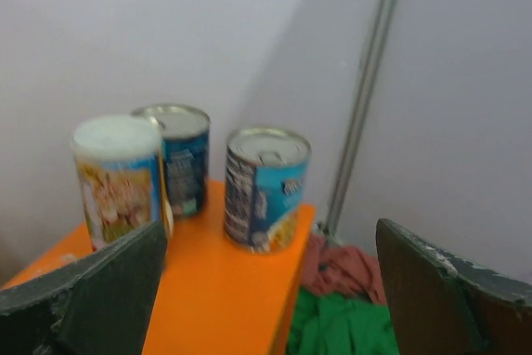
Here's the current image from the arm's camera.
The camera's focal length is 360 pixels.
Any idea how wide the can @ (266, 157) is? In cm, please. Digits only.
7.7
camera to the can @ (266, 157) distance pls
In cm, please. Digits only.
34.5
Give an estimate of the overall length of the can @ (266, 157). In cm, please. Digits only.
13.2
